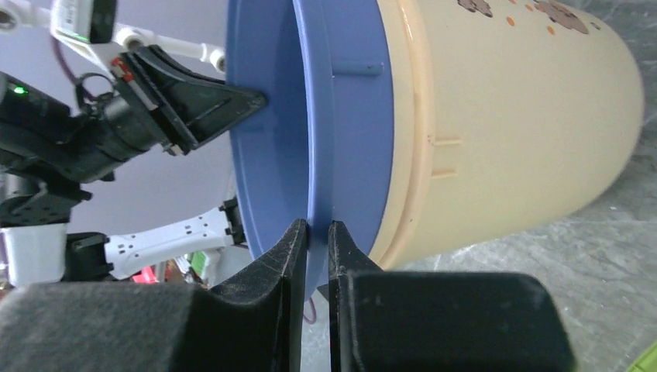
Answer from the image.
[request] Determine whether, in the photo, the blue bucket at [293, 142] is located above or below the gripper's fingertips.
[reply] above
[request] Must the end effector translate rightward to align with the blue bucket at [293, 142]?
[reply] no
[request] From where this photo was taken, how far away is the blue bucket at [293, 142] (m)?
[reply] about 0.339m
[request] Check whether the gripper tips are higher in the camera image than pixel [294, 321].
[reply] yes
